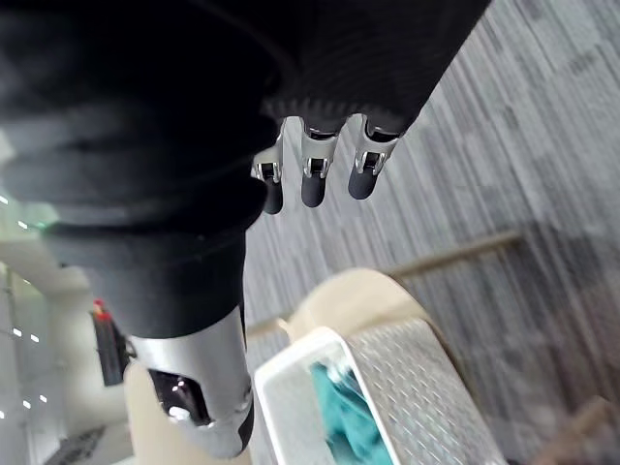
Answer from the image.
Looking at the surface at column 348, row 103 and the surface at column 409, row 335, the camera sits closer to the surface at column 348, row 103.
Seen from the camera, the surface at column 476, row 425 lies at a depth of 295 millimeters.
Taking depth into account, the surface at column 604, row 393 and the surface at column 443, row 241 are 405 millimeters apart.
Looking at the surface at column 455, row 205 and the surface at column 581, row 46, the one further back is the surface at column 455, row 205.
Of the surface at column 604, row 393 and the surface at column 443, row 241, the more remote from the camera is the surface at column 443, row 241.
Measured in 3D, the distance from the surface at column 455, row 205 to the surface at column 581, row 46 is 345 millimeters.
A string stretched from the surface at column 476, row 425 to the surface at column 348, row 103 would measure 351 millimeters.
